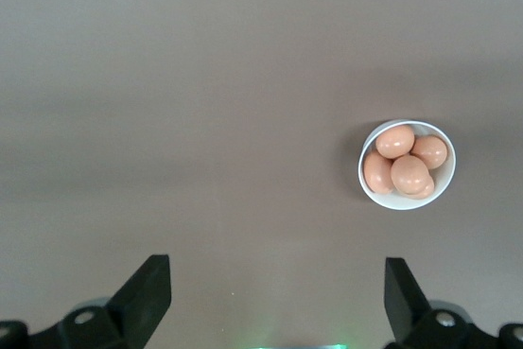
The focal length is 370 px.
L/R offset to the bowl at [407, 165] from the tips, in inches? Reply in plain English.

Should be 5.1 in to the right.

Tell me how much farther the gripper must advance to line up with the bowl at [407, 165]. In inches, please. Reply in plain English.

9.9 in along the approach axis.

